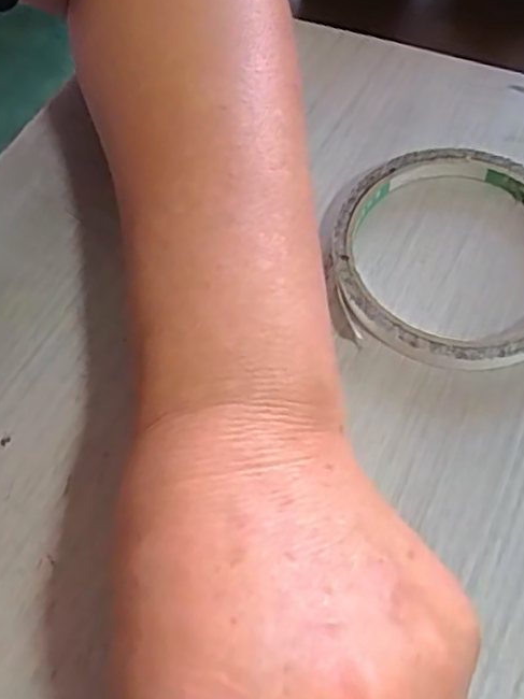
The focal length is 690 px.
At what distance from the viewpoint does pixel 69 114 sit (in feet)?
0.95

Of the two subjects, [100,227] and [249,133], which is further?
[100,227]

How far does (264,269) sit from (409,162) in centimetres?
10.1

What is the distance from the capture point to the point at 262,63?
217mm

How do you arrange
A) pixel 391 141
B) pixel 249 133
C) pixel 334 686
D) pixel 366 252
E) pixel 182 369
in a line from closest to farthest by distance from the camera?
pixel 334 686 → pixel 182 369 → pixel 249 133 → pixel 366 252 → pixel 391 141

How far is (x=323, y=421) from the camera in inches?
7.15

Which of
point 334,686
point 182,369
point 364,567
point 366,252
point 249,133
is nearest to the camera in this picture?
point 334,686

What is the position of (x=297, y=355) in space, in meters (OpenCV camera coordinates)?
(0.009, 0.001, 0.182)

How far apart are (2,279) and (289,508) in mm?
156

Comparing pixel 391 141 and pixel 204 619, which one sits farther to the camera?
pixel 391 141

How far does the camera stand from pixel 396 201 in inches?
10.22

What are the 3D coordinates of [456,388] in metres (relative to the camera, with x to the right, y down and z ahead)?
(0.064, 0.013, 0.225)

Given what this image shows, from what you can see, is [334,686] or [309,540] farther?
[309,540]

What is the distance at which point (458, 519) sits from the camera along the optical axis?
20.8 cm

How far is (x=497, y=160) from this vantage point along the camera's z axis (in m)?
0.25

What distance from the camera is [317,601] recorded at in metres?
0.14

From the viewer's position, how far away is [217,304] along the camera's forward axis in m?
0.18

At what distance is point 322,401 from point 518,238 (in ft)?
0.38

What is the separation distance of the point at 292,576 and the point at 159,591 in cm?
2.8

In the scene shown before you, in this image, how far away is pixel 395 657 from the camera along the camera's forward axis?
0.14 m

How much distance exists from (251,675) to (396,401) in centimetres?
11.3

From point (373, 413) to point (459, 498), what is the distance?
0.04 meters

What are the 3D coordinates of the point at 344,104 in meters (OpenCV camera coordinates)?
(0.036, -0.105, 0.286)
